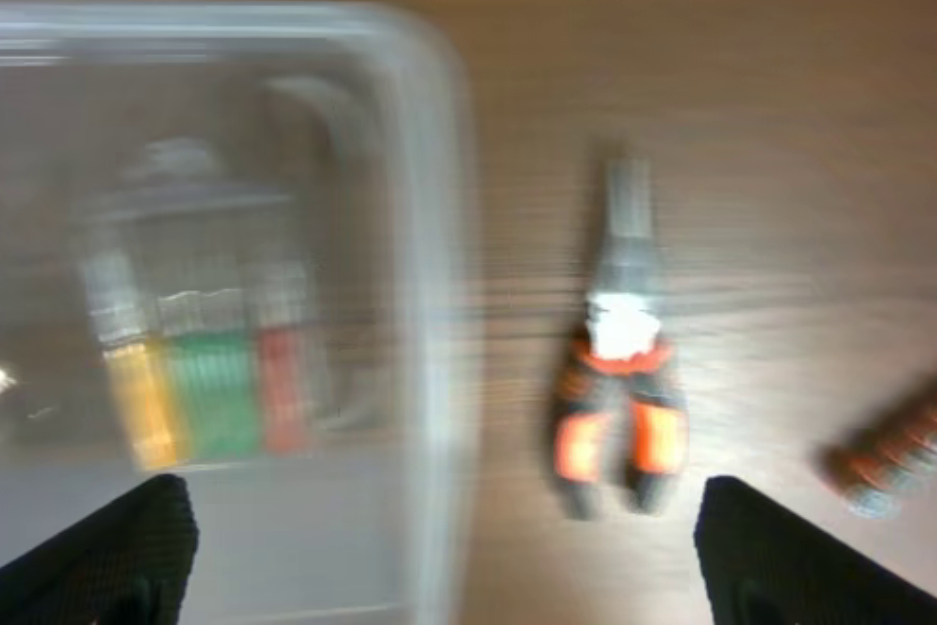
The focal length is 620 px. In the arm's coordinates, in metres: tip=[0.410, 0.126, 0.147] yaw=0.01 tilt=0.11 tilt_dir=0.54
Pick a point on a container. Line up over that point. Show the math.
Container: at (155, 180)
Going straight down, the gripper lands at: (405, 228)
Offset right in the picture ~ -0.091 m
Offset up in the picture ~ 0.021 m
Picture right, in the arm's axes = (cos(yaw), sin(yaw)) = (cos(0.01), sin(0.01)) = (1.000, 0.010)
Picture up, in the arm's axes = (-sin(yaw), cos(yaw)) = (-0.010, 1.000)
Move = offset right * picture right + offset up * picture up = -0.091 * (1.000, 0.010) + 0.021 * (-0.010, 1.000) = (-0.091, 0.020) m
Goal = tip + move = (0.410, 0.126) + (-0.091, 0.020) = (0.319, 0.146) m
Distance to move = sqrt((-0.091)**2 + 0.020**2) = 0.093 m
Lined up to begin with (within 0.02 m)? 0.093 >= 0.02, so no
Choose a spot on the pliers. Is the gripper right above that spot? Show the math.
Pliers: at (618, 363)
Going straight down, the gripper lands at: (405, 228)
Offset right in the picture ~ 0.086 m
Offset up in the picture ~ -0.057 m
Picture right, in the arm's axes = (cos(yaw), sin(yaw)) = (cos(0.01), sin(0.01)) = (1.000, 0.010)
Picture up, in the arm's axes = (-sin(yaw), cos(yaw)) = (-0.010, 1.000)
Move = offset right * picture right + offset up * picture up = 0.086 * (1.000, 0.010) + (-0.057) * (-0.010, 1.000) = (0.087, -0.056) m
Goal = tip + move = (0.410, 0.126) + (0.087, -0.056) = (0.497, 0.070) m
Distance to move = sqrt(0.087**2 + (-0.056)**2) = 0.103 m
Lined up (within 0.02 m)? 0.103 >= 0.02, so no
